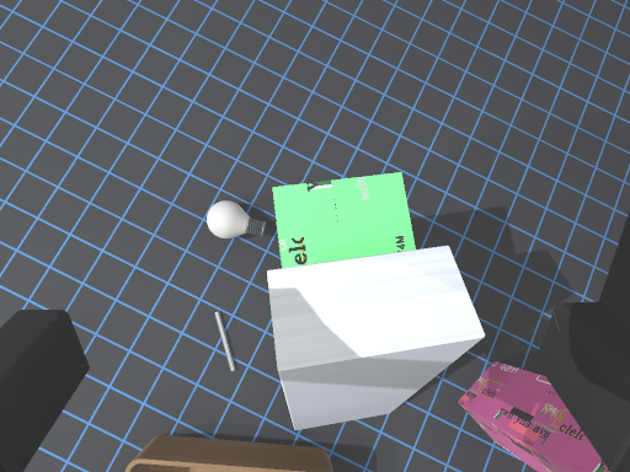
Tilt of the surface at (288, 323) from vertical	67°
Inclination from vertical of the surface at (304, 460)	0°
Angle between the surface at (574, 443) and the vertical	0°
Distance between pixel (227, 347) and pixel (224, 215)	0.093 metres
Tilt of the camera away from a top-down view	10°
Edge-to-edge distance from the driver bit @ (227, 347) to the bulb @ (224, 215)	0.052 metres
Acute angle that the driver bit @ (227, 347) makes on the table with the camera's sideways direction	72°
